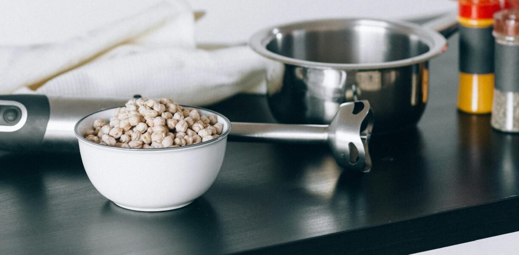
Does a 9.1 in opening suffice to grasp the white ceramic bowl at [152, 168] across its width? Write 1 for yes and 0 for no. 1
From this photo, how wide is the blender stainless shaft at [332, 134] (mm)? 53 mm
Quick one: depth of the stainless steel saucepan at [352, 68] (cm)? 84.3 cm
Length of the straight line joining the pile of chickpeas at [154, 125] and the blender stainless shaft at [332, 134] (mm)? 166 mm
